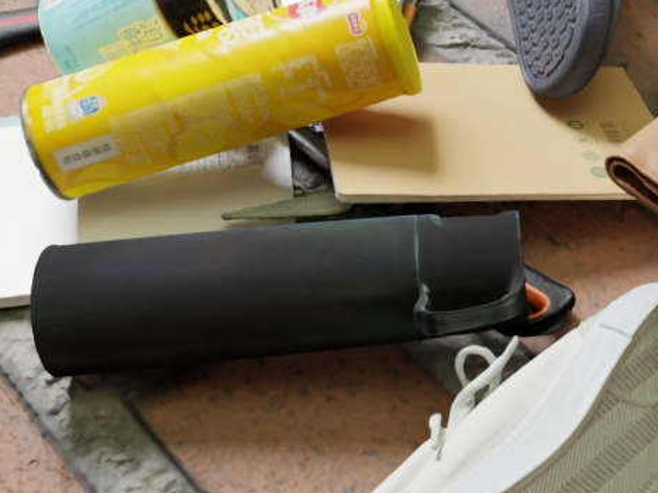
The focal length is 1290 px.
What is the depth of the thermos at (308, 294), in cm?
64.7
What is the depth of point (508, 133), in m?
0.765
